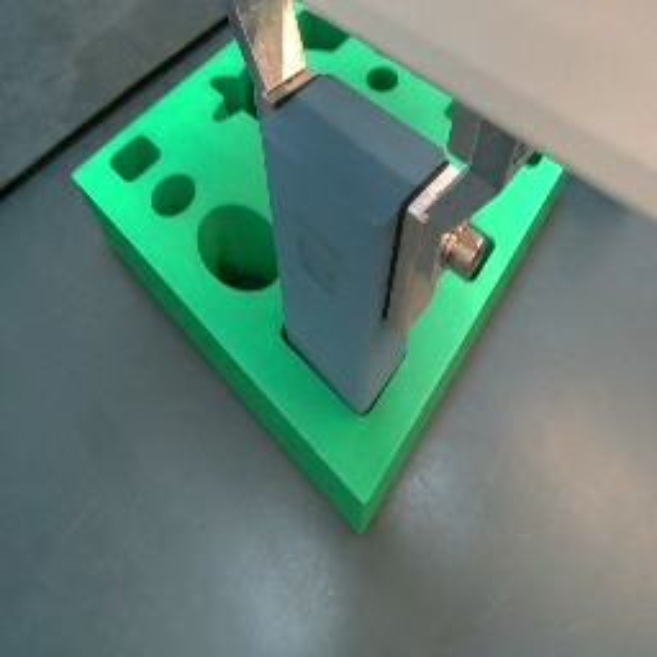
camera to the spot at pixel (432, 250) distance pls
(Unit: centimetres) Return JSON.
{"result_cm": 11.1}
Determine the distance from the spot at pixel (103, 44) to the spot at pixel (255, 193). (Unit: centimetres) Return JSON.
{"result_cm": 21.6}
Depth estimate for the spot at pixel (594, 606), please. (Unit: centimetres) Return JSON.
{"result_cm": 18.4}
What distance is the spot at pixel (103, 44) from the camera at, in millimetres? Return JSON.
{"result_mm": 336}
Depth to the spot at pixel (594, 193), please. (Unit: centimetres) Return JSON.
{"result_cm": 28.4}
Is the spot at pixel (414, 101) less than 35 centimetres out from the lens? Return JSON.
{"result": true}
